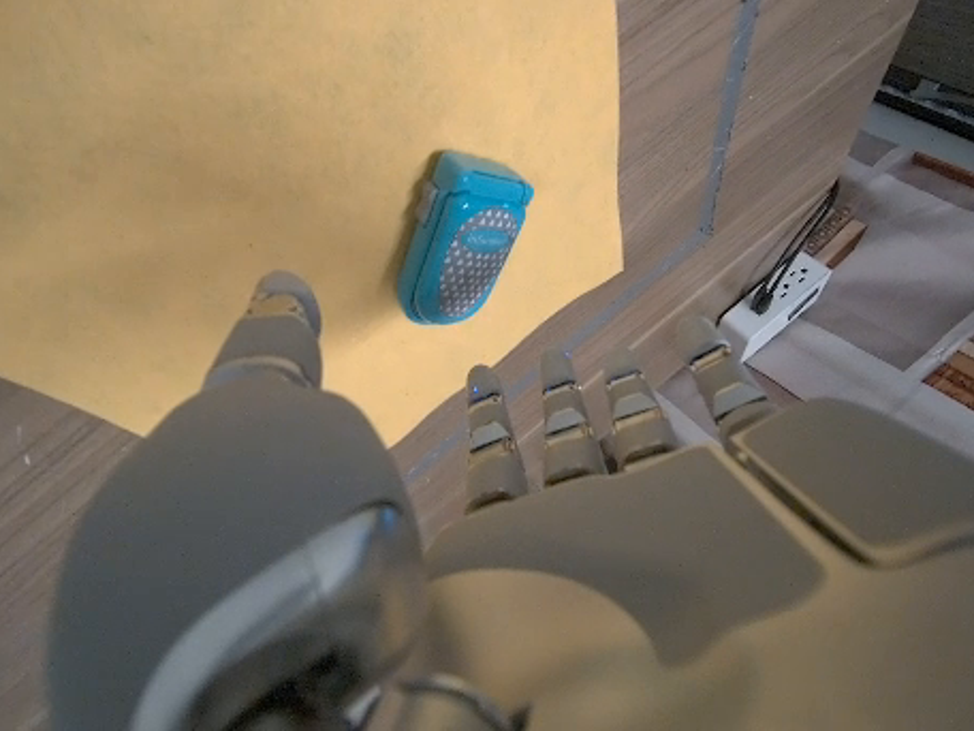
**Question:** How wide does the phone measure?
**Answer:** about 2.1 inches

**Question:** Which one is deeper in the image, the phone or the felt?
**Answer:** the phone

